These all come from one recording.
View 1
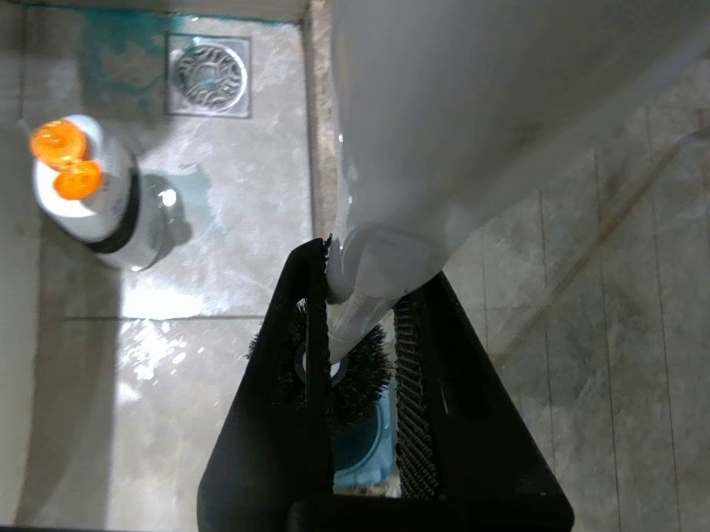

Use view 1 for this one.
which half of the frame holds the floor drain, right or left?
Left
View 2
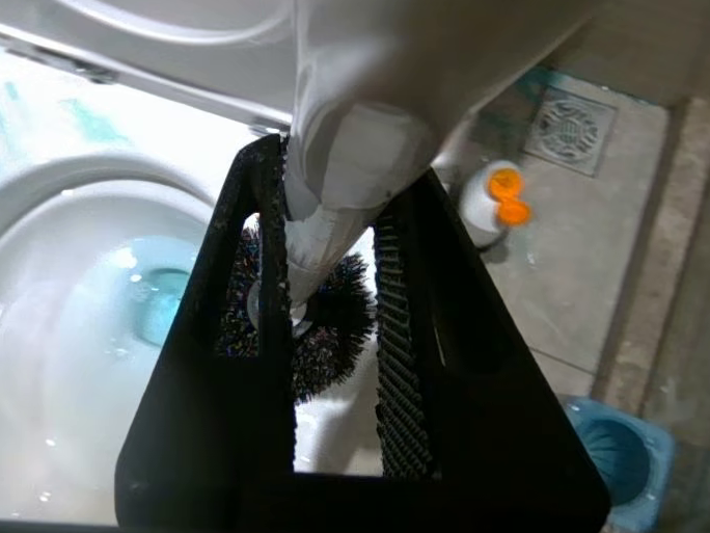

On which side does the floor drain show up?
Right
